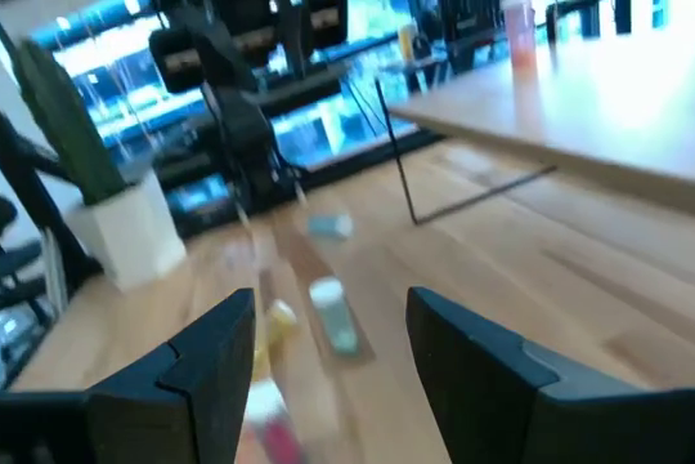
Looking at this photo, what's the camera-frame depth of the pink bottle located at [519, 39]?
397 millimeters
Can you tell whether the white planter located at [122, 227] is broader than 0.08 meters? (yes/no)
Yes
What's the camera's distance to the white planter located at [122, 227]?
583 millimeters
